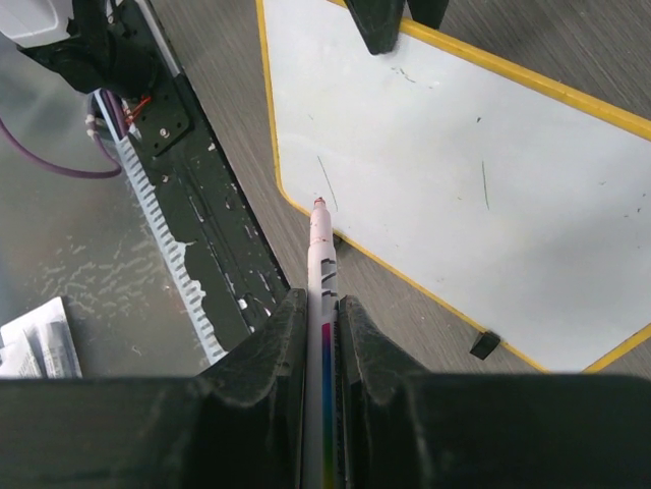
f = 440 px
straight-line distance the white marker located at column 321, row 255 to the point at column 114, row 368: 51.0 centimeters
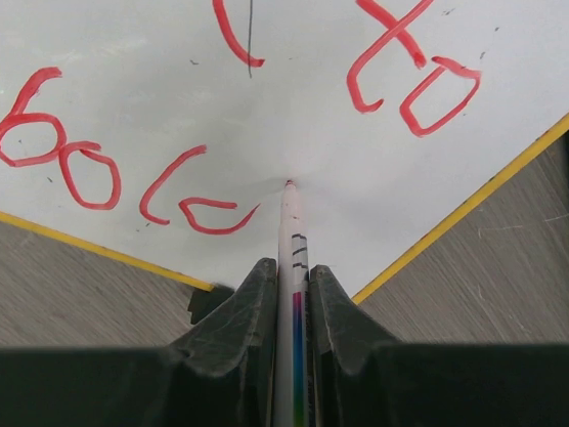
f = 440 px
straight-line distance the point at column 367, row 250 to the white marker located at column 292, row 233: 7.2 centimeters
